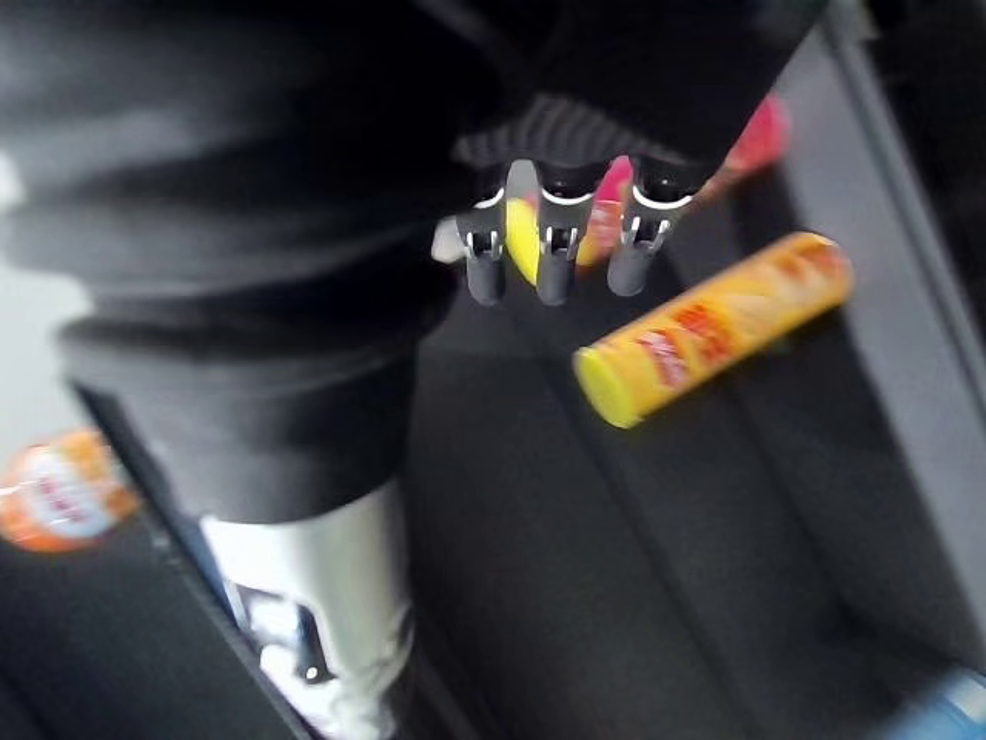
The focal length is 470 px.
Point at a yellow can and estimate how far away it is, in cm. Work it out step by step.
Position in the image: (709, 326)
Opposite edges: (694, 286), (735, 362)
Span in pixels = √((735 − 694)² + (362 − 286)²) = 86 px
Real span ≈ 5.8 cm
Depth = focal length × real span / span in pixels = 470 × 5.8 / 86 = 31.7 cm
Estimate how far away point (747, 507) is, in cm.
49.5
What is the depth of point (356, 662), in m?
0.108
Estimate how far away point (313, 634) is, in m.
0.096
